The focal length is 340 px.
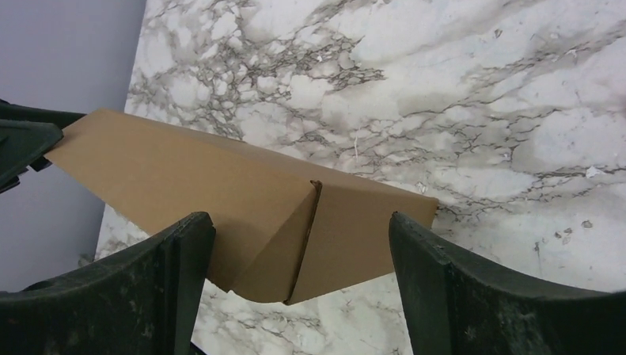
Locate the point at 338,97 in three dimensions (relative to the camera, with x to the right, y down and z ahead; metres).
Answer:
(0.028, -0.087, 0.376)

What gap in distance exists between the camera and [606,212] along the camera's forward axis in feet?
0.77

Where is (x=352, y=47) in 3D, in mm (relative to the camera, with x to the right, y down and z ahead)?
(43, -141, 373)

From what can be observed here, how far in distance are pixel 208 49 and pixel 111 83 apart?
0.993 ft

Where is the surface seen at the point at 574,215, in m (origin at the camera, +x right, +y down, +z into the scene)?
(0.189, 0.028, 0.245)

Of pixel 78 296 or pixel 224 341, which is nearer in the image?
pixel 78 296

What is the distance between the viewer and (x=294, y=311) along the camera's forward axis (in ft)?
1.25

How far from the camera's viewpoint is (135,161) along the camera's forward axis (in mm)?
212

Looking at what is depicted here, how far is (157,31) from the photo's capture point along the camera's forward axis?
24.67 inches

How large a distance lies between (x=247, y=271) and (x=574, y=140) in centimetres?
25.4

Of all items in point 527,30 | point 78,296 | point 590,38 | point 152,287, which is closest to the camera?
point 78,296

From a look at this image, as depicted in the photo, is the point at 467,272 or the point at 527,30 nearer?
the point at 467,272

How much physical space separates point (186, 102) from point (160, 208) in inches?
16.29

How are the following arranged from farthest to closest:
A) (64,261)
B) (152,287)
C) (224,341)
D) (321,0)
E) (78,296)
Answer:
(64,261) > (224,341) > (321,0) > (152,287) > (78,296)

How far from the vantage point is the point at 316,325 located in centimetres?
36.1

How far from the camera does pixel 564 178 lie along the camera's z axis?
250 millimetres

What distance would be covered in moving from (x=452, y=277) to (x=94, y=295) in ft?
0.26

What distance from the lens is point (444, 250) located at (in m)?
0.10

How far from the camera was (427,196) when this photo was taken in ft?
1.01

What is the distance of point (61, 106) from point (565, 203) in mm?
779

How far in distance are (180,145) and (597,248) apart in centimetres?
28.7

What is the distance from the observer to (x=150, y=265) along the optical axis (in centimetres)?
9.2
